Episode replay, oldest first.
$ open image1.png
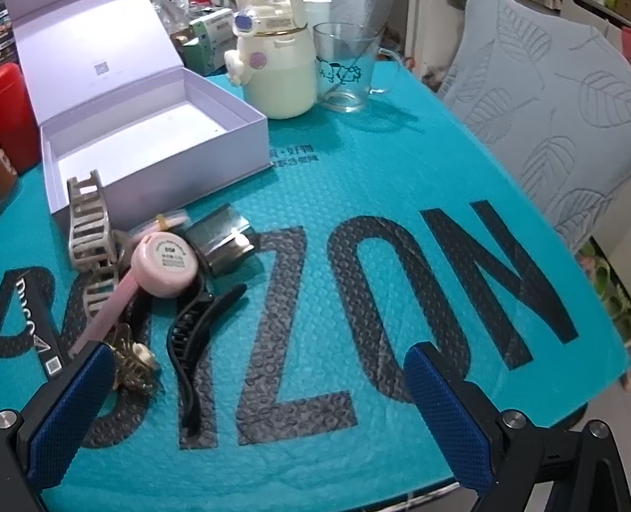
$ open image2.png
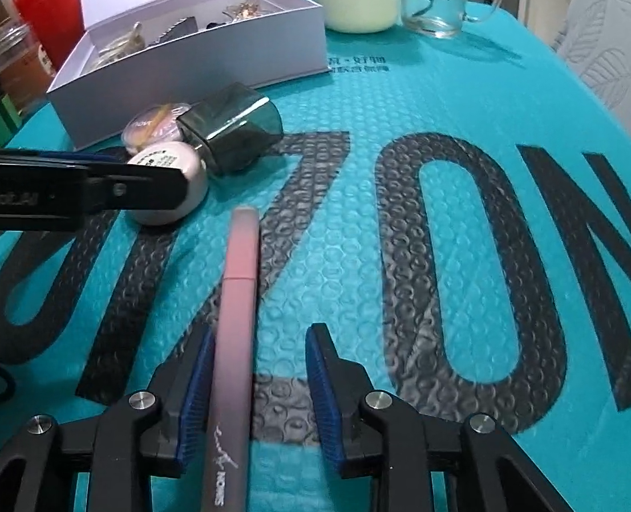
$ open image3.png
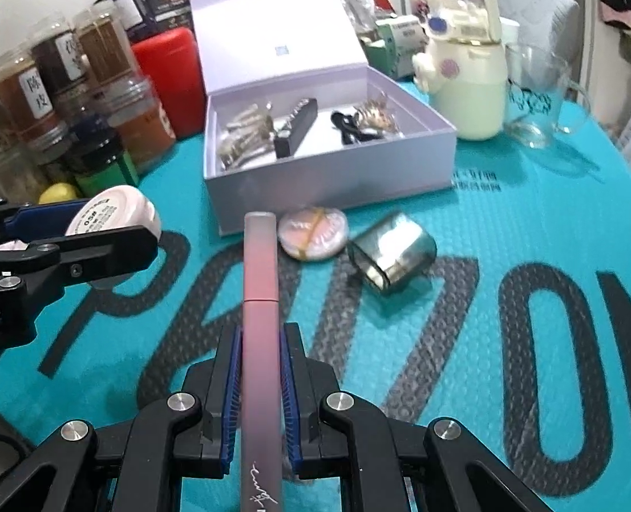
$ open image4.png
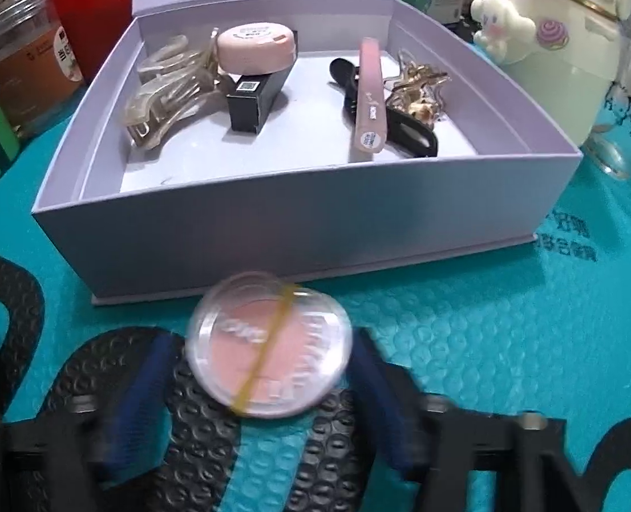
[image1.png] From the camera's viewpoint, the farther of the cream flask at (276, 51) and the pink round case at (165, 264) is the cream flask.
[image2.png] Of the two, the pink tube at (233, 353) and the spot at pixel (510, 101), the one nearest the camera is the pink tube at (233, 353).
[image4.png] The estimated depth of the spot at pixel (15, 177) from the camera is 0.176 m.
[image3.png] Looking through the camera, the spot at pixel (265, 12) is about 0.418 m away.
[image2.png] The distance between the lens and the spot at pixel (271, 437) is 0.110 m.
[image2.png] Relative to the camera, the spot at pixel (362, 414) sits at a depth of 0.077 m.
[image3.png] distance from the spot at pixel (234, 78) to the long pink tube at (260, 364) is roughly 0.412 m
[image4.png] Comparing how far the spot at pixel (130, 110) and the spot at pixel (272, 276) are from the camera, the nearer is the spot at pixel (272, 276).
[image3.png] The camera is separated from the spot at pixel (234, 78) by 0.409 m.
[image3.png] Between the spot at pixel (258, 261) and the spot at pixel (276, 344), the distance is 0.033 m.
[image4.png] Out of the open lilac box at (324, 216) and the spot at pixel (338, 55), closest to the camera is the open lilac box at (324, 216).
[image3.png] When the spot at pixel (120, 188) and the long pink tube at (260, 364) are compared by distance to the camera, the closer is the long pink tube at (260, 364).
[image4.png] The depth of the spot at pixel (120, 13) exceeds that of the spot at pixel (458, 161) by 0.103 m.
